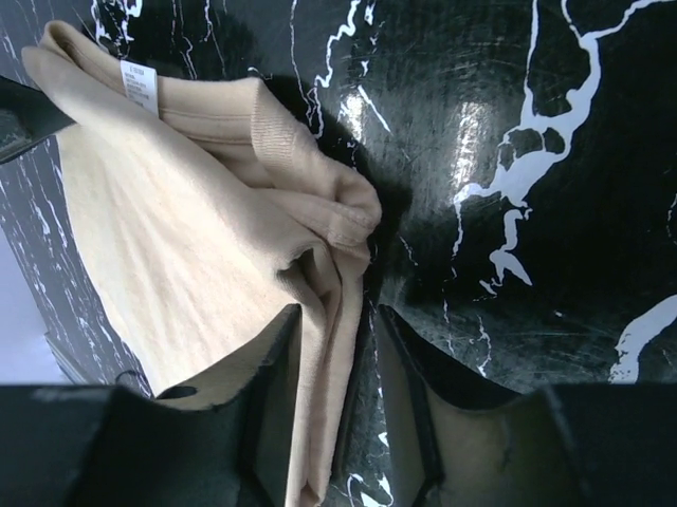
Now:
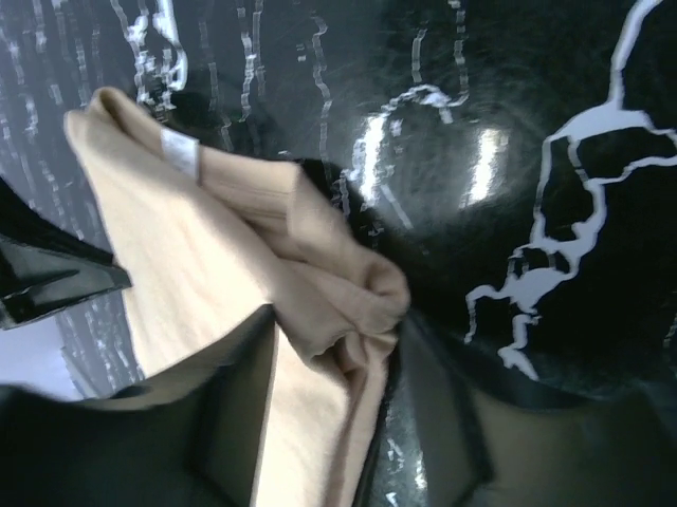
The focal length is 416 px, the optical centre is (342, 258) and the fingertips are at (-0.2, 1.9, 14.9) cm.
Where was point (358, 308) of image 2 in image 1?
[326, 221]
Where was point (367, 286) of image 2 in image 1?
[336, 199]
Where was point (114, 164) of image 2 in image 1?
[73, 101]
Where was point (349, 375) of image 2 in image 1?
[324, 299]
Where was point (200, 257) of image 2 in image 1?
[165, 195]
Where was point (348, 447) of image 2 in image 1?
[328, 381]
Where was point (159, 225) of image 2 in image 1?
[123, 165]
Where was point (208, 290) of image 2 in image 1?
[177, 232]
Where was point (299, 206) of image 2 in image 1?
[260, 122]
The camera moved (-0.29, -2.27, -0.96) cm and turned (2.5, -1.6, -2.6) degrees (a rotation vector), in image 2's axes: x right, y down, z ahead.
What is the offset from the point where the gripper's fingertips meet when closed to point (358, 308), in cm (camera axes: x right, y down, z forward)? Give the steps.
Same point in image 1: (326, 221)
Lens distortion: small
Without the rotation = (326, 221) rotated by (-2.5, 1.6, 2.6) degrees = (339, 239)
Disparity in y = 239 - 308 = -69 px
Pixels from centre = 239 - 258 = -19 px
Depth = (focal length * move down - pixels from centre * move ahead) / disparity = (416 * (-2.27) - (-19) * (-0.96)) / (-69) = (-944.32 - 18.24) / (-69) = -962.56 / (-69) = 14.0 cm
Right of the camera = (x - centre x) * depth / focal length = (358 - 342) * 14.0 / 416 = 0.5 cm
Down from the camera = (y - centre y) * depth / focal length = (308 - 258) * 14.0 / 416 = 1.7 cm
Offset = (right, down, depth) - fingertips = (0.5, 1.7, 14.0) - (-0.2, 1.9, 14.9) = (0.7, -0.2, -0.9) cm
Between the fingers? yes
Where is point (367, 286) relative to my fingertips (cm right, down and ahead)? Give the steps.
Same point in image 1: (336, 199)
Lens distortion: small
Without the rotation = (336, 199) rotated by (-2.5, 1.6, 2.6) degrees = (350, 217)
Disparity in y = 217 - 286 = -69 px
Pixels from centre = 217 - 258 = -41 px
Depth = (focal length * move down - pixels from centre * move ahead) / disparity = (416 * (-2.27) - (-41) * (-0.96)) / (-69) = (-944.32 - 39.36) / (-69) = -983.68 / (-69) = 14.3 cm
Right of the camera = (x - centre x) * depth / focal length = (367 - 342) * 14.3 / 416 = 0.9 cm
Down from the camera = (y - centre y) * depth / focal length = (286 - 258) * 14.3 / 416 = 1.0 cm
Offset = (right, down, depth) - fingertips = (0.9, 1.0, 14.3) - (-0.2, 1.9, 14.9) = (1.1, -0.9, -0.6) cm
Between the fingers? maybe
